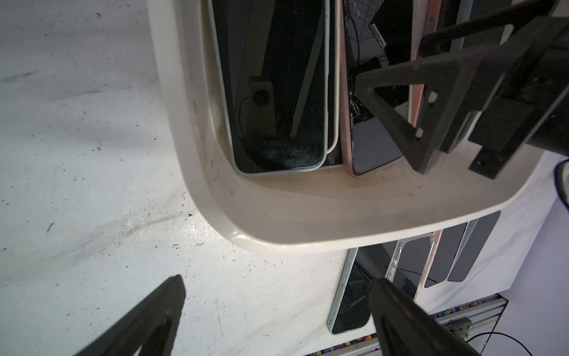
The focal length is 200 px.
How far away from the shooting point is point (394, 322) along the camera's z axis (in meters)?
0.08

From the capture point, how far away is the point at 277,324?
0.815 feet

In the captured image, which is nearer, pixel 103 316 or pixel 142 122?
pixel 142 122

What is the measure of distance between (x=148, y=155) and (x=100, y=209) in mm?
50

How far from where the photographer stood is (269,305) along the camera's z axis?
0.23 m

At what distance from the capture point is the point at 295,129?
15.1 cm

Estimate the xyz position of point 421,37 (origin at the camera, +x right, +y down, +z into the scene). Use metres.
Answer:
(0.139, -0.126, 0.195)

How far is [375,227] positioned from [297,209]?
6.0 cm

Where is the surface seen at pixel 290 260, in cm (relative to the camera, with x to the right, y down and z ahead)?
(1.2, 9.0, 22.8)

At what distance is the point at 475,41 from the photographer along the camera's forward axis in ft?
0.56

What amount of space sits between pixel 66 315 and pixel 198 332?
0.359 ft

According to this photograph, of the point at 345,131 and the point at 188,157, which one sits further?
the point at 345,131

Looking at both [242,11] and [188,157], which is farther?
[242,11]

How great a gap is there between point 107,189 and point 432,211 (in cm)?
27.1

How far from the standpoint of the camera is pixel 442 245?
33.1 centimetres

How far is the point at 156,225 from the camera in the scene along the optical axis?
0.16 meters

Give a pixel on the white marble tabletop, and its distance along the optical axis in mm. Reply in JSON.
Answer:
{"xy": [77, 154], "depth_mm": 133}

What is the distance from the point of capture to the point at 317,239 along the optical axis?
12.6 cm
